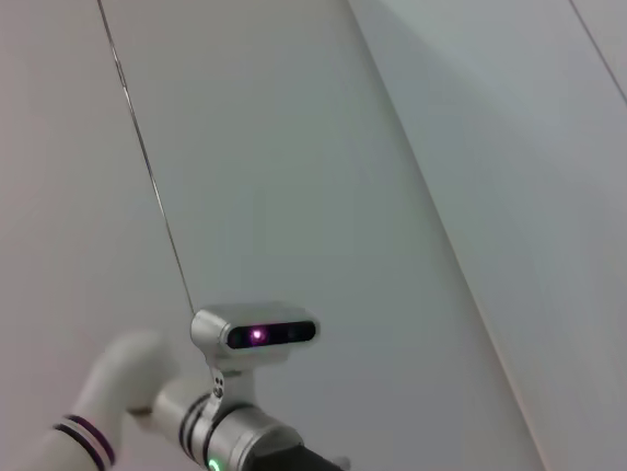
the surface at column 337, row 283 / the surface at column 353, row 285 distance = 2.3cm
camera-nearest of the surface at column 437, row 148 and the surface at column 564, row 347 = the surface at column 564, row 347
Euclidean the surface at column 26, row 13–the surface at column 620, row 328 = 88.2cm
